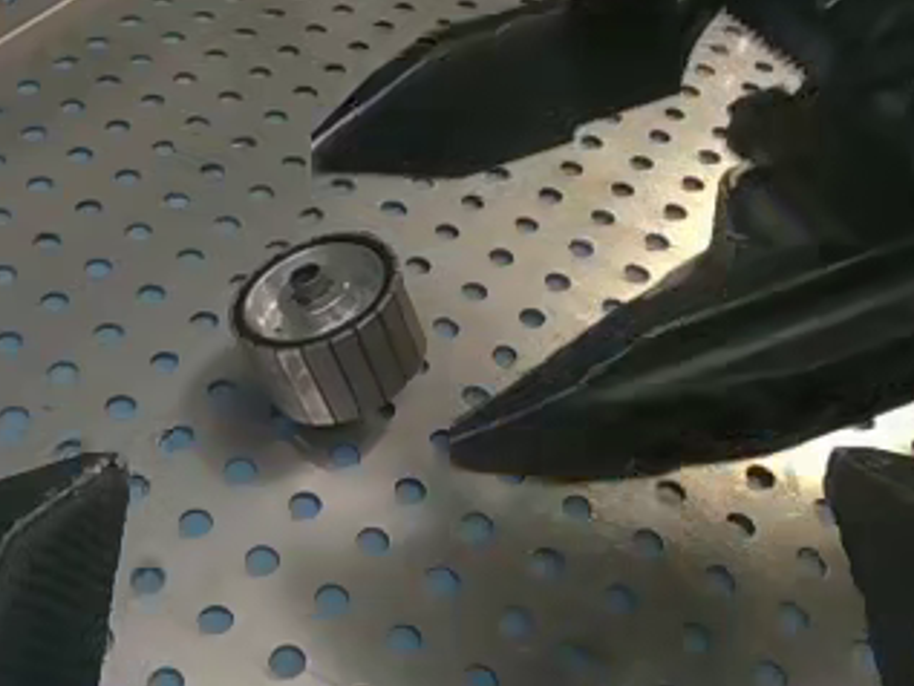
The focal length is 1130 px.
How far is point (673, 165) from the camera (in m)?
0.305
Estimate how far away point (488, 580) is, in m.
0.209
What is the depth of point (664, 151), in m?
0.309
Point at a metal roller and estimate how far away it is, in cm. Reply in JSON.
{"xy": [330, 327], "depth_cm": 21.3}
